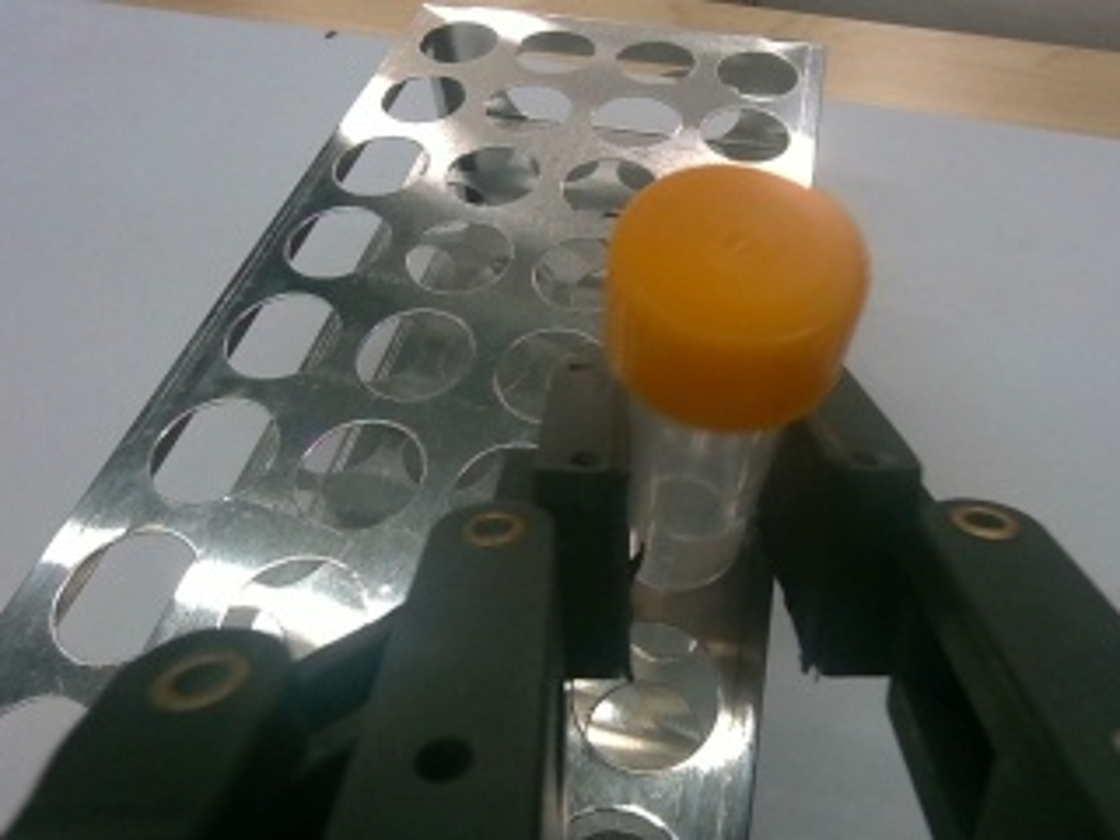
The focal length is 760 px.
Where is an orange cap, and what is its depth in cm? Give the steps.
Position in the image: (736, 292)
Endpoints: (609, 259), (848, 338)
Size in the image = √((848 − 609)² + (338 − 259)²) = 252 px
Actual size ≈ 1.9 cm
Depth = focal length × actual size ÷ size in the image = 760 × 1.9 ÷ 252 = 5.7 cm
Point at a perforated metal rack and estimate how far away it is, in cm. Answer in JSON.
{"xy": [425, 257], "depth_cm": 14.0}
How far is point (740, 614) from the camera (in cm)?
9.2
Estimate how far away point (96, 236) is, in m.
0.25
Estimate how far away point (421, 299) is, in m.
0.13
